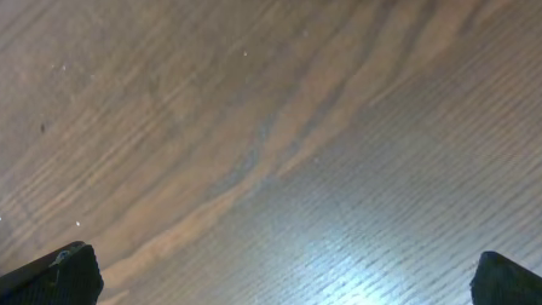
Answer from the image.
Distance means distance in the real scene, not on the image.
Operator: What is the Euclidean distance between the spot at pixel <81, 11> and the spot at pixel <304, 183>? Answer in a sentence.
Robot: Measured in 3D, the distance from the spot at pixel <81, 11> to the spot at pixel <304, 183> is 0.193 metres.
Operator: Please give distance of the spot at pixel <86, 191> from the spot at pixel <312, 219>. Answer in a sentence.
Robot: The spot at pixel <86, 191> and the spot at pixel <312, 219> sit about 0.164 metres from each other.
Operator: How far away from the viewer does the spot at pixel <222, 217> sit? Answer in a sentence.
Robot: The spot at pixel <222, 217> sits 0.269 metres from the camera.
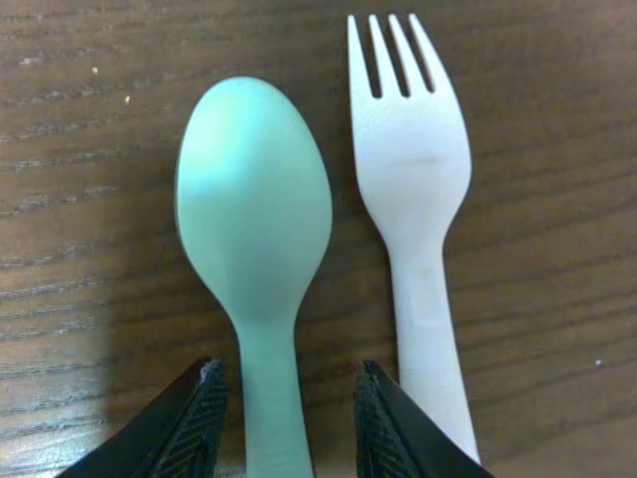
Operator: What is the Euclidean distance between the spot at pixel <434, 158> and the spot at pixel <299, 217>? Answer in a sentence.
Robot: Measured in 3D, the distance from the spot at pixel <434, 158> to the spot at pixel <299, 217> is 0.034 metres.
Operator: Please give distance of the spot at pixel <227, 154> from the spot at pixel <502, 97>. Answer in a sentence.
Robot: The spot at pixel <227, 154> and the spot at pixel <502, 97> sit about 0.072 metres from each other.
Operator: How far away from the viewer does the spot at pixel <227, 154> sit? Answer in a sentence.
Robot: The spot at pixel <227, 154> sits 0.089 metres from the camera.
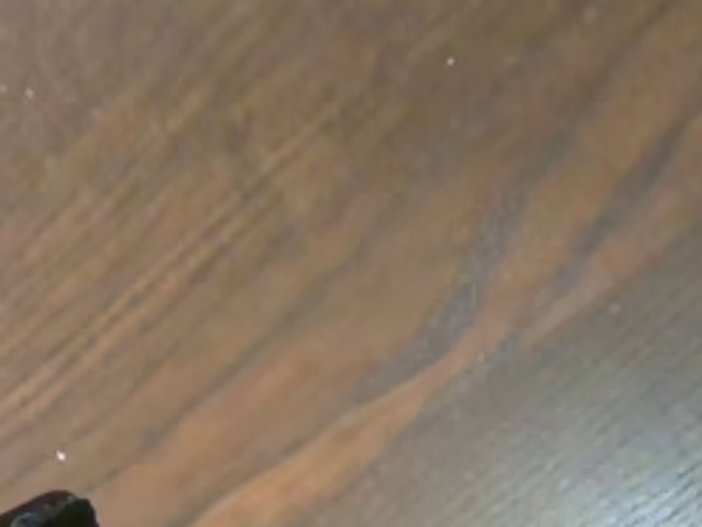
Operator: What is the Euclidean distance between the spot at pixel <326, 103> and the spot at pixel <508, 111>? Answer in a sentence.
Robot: Measured in 3D, the distance from the spot at pixel <326, 103> to the spot at pixel <508, 111> is 0.053 metres.
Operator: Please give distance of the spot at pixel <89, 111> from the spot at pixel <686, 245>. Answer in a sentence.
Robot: The spot at pixel <89, 111> and the spot at pixel <686, 245> sit about 0.182 metres from each other.
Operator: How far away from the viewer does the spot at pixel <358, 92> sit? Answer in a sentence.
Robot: The spot at pixel <358, 92> sits 0.264 metres from the camera.
